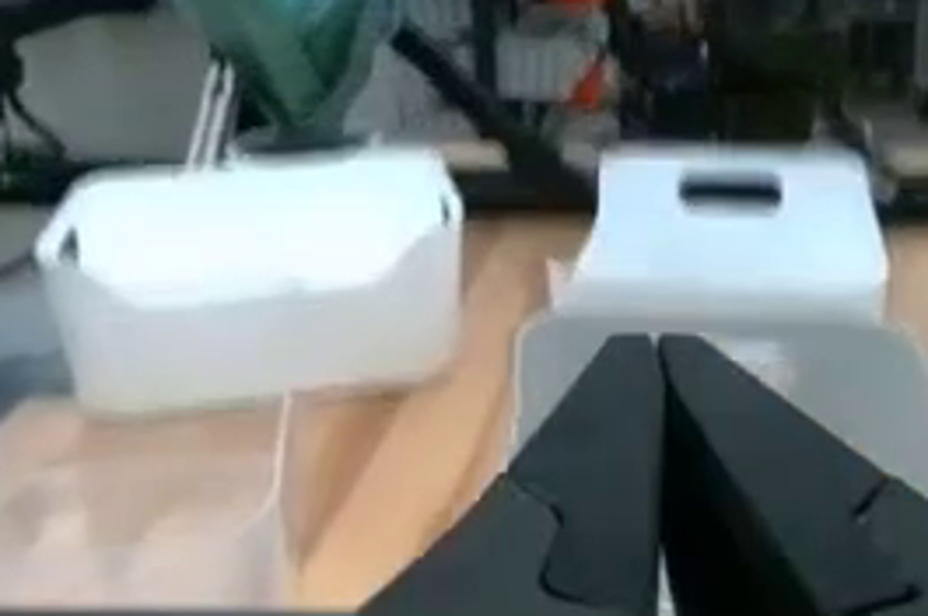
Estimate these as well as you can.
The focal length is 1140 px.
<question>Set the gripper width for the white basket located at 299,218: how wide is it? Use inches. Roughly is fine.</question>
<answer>7 in</answer>
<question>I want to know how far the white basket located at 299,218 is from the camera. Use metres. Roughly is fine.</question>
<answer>0.60 m</answer>
